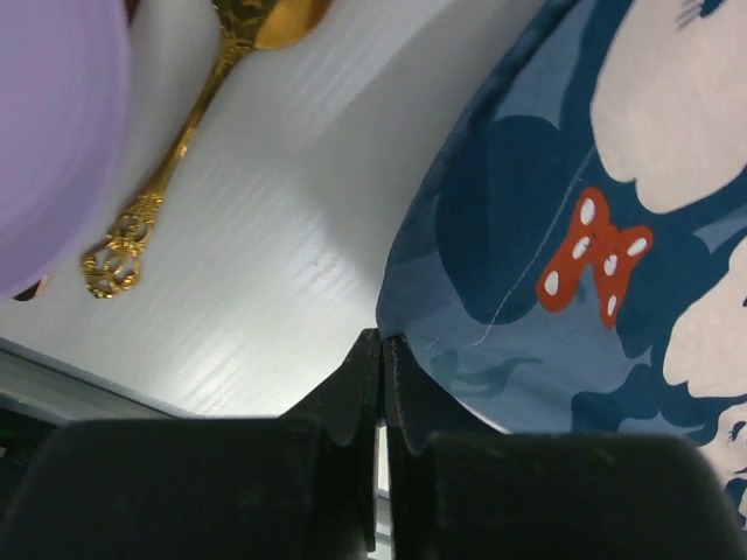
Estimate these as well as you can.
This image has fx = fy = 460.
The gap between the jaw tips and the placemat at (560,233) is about 9.7 cm.
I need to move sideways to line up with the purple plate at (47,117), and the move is 10.7 cm left.
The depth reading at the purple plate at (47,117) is 14.3 cm.
